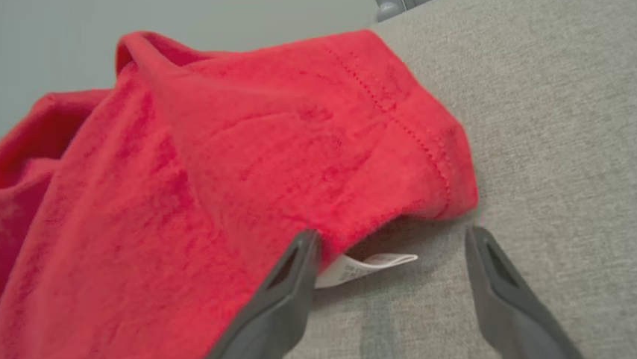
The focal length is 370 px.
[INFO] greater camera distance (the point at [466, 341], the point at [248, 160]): The point at [248, 160].
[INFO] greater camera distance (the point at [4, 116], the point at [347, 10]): The point at [4, 116].
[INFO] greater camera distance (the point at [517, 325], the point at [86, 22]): The point at [86, 22].
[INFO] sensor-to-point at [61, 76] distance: 66 centimeters.
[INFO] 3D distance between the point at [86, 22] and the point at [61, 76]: 13 centimeters.
